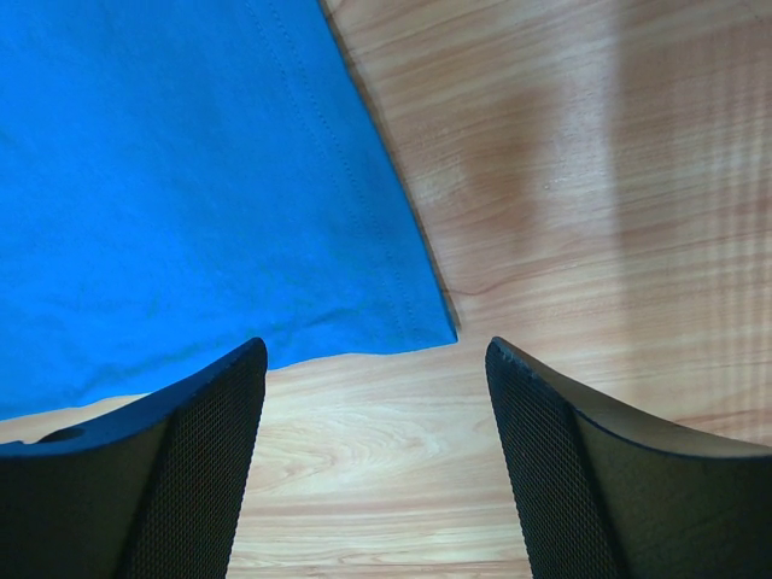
Verify: TCP axis passes within 3.5 centimeters of the blue cloth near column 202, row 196. no
how far is the blue cloth in front of gripper along the direction its pointing 6.2 centimeters ahead.
